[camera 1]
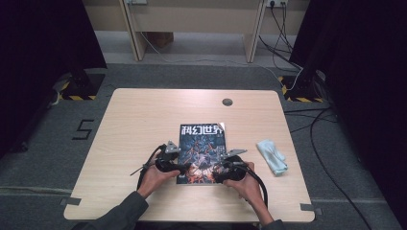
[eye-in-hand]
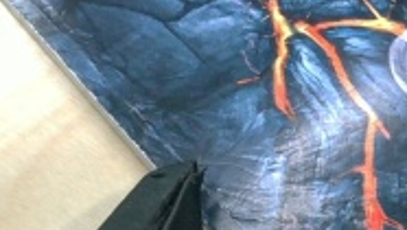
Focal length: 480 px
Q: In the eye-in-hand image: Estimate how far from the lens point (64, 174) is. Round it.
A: About 13 cm
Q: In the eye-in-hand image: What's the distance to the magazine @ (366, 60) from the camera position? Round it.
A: About 12 cm
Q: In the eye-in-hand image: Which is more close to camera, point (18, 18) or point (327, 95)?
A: Point (327, 95)
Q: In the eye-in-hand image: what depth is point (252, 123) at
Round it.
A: About 12 cm
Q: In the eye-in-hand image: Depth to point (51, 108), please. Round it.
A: About 14 cm
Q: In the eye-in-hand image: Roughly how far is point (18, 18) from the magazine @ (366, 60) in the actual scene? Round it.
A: About 10 cm
